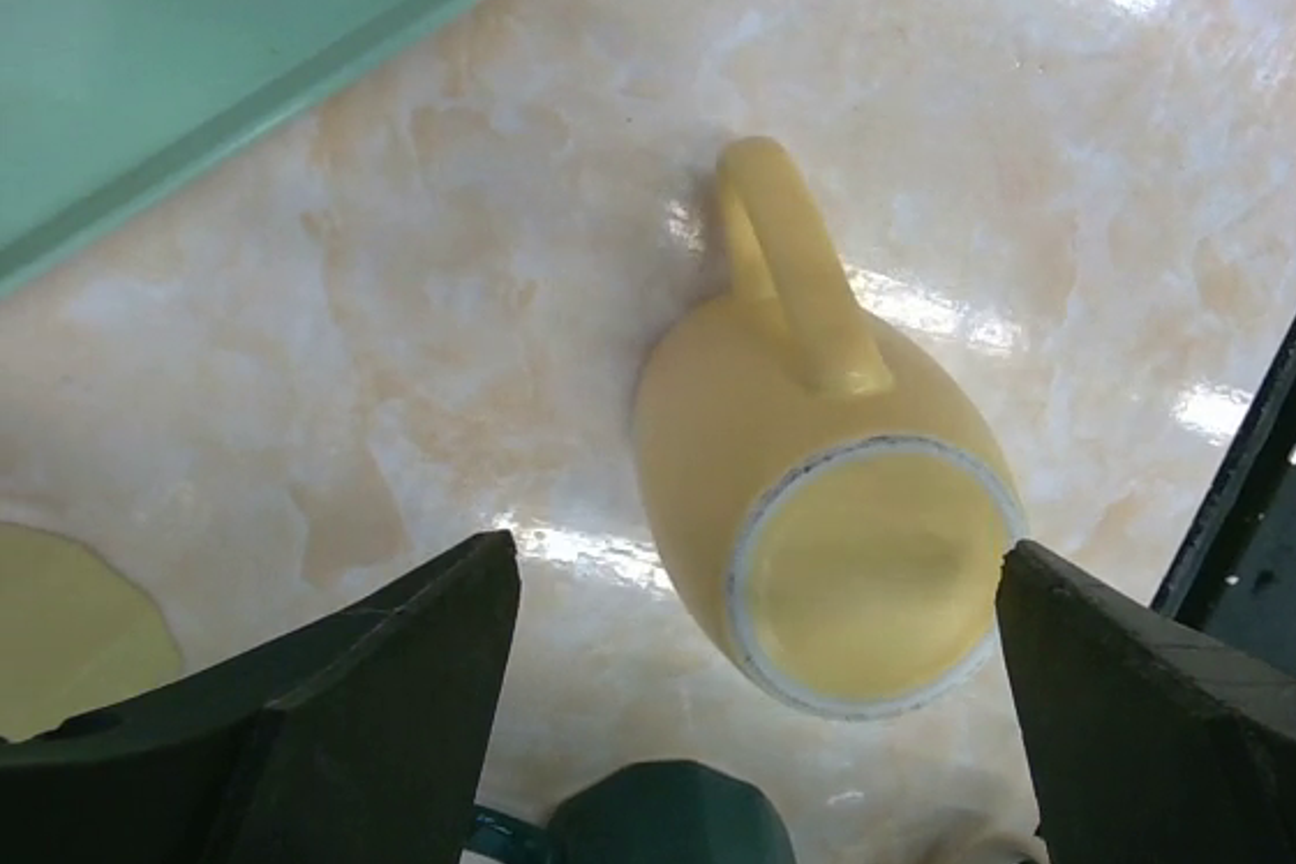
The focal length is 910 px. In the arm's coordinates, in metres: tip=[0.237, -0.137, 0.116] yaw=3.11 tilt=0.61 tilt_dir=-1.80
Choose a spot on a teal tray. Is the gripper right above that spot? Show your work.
Teal tray: pixel (167, 21)
Spot straight below the gripper: (746, 545)
Gap right in the picture ≈ -0.119 m
Gap up in the picture ≈ 0.099 m
Picture right, in the arm's axes = (cos(yaw), sin(yaw)) = (cos(3.11), sin(3.11)) = (-1.000, 0.032)
Picture up, in the arm's axes = (-sin(yaw), cos(yaw)) = (-0.032, -1.000)
Move = gap right × picture right + gap up × picture up = -0.119 × (-1.000, 0.032) + 0.099 × (-0.032, -1.000) = (0.116, -0.103) m
New position = tip + move = (0.237, -0.137) + (0.116, -0.103) = (0.353, -0.240) m
Distance to move = √(0.116² + (-0.103)²) = 0.155 m
Lined up (within 0.02 m)? 0.155 ≥ 0.02, so no
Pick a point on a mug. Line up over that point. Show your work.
Mug: pixel (835, 516)
Spot straight below the gripper: (746, 545)
Gap right in the picture ≈ 0.016 m
Gap up in the picture ≈ 0.005 m
Picture right, in the arm's axes = (cos(yaw), sin(yaw)) = (cos(3.11), sin(3.11)) = (-1.000, 0.032)
Picture up, in the arm's axes = (-sin(yaw), cos(yaw)) = (-0.032, -1.000)
Move = gap right × picture right + gap up × picture up = 0.016 × (-1.000, 0.032) + 0.005 × (-0.032, -1.000) = (-0.016, -0.004) m
New position = tip + move = (0.237, -0.137) + (-0.016, -0.004) = (0.221, -0.141) m
Distance to move = √((-0.016)² + (-0.004)²) = 0.016 m
Lined up before the move (within 0.02 m)? 0.016 < 0.02, so yes
